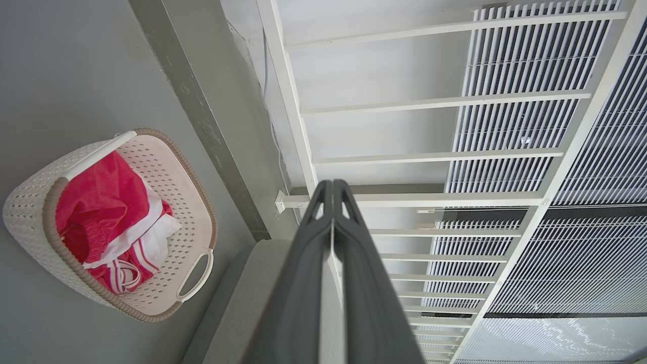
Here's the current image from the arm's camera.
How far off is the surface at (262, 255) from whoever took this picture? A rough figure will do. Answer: about 73 cm
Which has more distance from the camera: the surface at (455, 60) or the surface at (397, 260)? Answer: the surface at (397, 260)
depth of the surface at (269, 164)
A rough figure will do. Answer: about 99 cm
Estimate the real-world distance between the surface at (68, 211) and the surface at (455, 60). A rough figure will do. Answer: about 105 cm
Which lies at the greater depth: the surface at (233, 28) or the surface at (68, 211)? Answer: the surface at (233, 28)
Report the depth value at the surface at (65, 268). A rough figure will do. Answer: about 29 cm
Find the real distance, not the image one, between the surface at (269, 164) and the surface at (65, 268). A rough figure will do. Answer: about 73 cm
